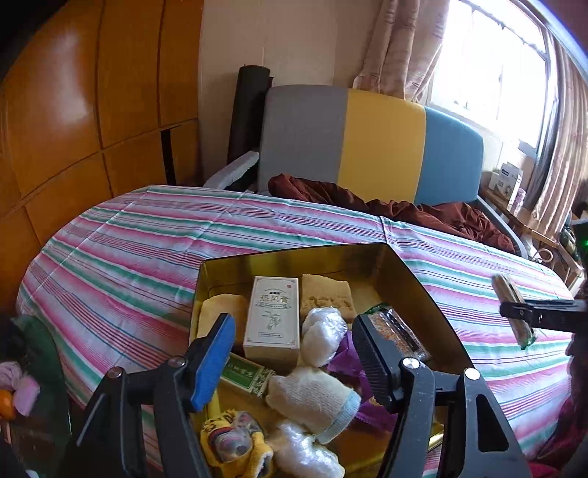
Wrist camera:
<question>Determine whether the surface at <462, 254> or the white box at <272, 316> is closer to the camera.</question>
<answer>The white box at <272, 316> sits closer.</answer>
<question>At what distance from the camera does the surface at <184, 131> appear?</question>
<answer>About 40.5 inches from the camera.</answer>
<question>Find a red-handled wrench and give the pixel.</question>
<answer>I can't spot any red-handled wrench.</answer>
